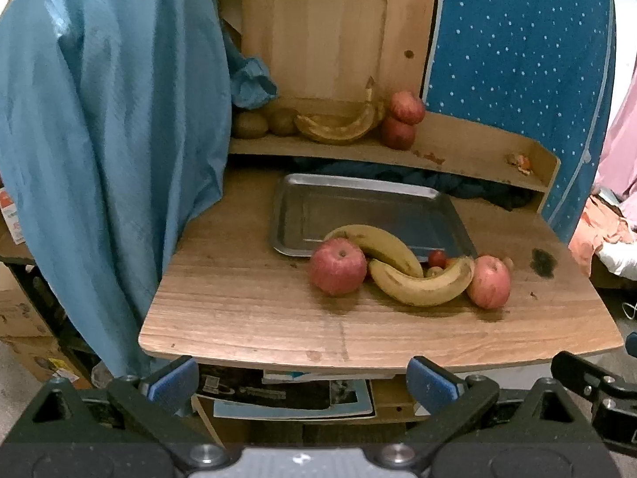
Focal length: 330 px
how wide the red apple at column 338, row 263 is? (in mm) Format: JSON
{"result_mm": 62}
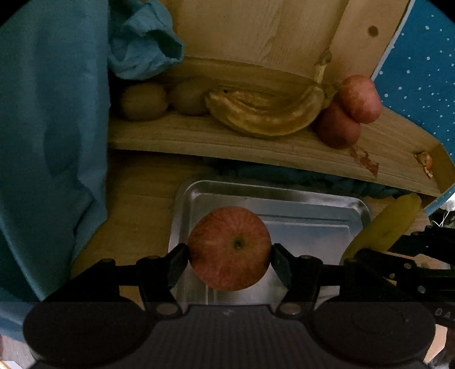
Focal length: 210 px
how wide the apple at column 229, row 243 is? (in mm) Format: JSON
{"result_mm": 56}
